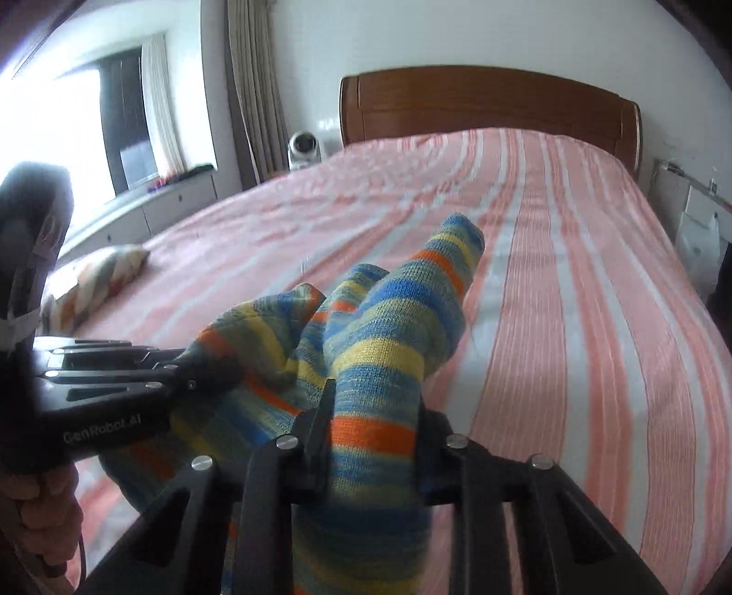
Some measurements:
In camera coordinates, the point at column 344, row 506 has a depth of 60 millimeters.
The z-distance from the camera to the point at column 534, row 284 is 322 millimeters.
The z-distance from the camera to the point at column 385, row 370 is 86 millimeters.
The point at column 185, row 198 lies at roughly 1654 millimeters from the camera.
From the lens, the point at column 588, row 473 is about 123 millimeters away.
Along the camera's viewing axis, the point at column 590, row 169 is 806 millimeters out.
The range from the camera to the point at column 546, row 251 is 398 millimeters.
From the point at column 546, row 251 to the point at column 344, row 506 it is 475 millimeters.
